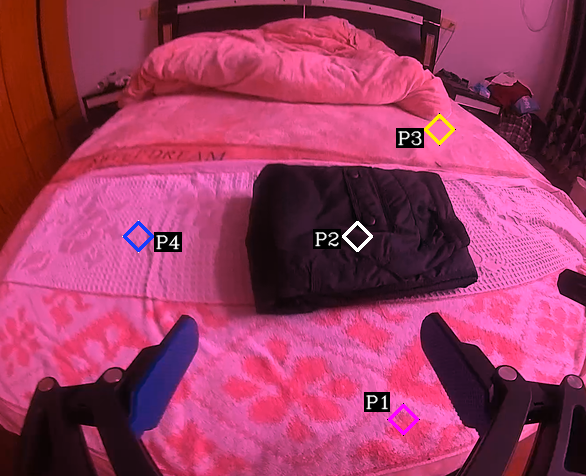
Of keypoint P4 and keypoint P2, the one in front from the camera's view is keypoint P2.
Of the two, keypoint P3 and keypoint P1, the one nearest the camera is keypoint P1.
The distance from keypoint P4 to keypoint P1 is 48.3 cm.
